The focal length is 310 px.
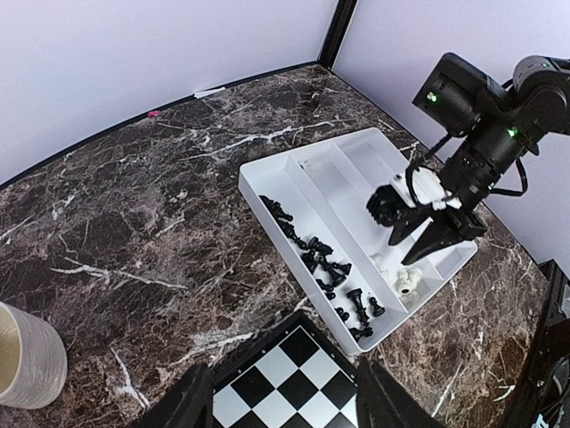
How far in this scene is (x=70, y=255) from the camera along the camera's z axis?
0.304m

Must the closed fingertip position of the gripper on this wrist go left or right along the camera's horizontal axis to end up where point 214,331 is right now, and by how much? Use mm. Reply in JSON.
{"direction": "left", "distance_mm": 68}

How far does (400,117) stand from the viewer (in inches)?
25.37

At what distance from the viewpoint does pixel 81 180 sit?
0.362 metres

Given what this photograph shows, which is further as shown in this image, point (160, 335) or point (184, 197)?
point (184, 197)

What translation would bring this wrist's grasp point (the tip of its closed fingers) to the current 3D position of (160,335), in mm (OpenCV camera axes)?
(-123, 70, 192)

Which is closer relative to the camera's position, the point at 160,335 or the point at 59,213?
the point at 160,335

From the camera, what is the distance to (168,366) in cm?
26.9

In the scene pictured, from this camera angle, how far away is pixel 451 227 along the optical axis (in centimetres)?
28.0

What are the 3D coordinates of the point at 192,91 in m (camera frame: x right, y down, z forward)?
(-0.156, -0.229, 0.521)

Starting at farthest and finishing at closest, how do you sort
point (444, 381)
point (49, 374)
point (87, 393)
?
point (444, 381) > point (87, 393) > point (49, 374)

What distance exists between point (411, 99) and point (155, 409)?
2.295 ft

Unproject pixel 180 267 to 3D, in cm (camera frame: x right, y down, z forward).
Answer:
(-10.9, 5.8, 33.0)

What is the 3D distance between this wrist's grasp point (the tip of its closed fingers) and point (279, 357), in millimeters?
209

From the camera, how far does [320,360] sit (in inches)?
11.32

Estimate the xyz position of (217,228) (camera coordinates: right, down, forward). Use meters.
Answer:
(-0.072, 0.016, 0.367)

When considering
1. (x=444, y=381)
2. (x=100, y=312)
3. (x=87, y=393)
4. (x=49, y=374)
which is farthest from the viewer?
(x=444, y=381)

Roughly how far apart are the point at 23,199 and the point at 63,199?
0.070m

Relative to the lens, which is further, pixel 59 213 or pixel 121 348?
pixel 59 213

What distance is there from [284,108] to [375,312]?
14.73 inches

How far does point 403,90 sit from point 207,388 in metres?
0.689

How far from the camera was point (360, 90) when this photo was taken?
0.687 m

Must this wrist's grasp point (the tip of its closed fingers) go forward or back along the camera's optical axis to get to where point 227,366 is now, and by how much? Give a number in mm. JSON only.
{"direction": "forward", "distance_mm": 176}

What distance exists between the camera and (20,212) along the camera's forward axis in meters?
0.313

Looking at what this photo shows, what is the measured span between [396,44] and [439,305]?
53.0cm

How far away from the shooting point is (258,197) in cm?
36.0

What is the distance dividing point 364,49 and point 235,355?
2.205ft
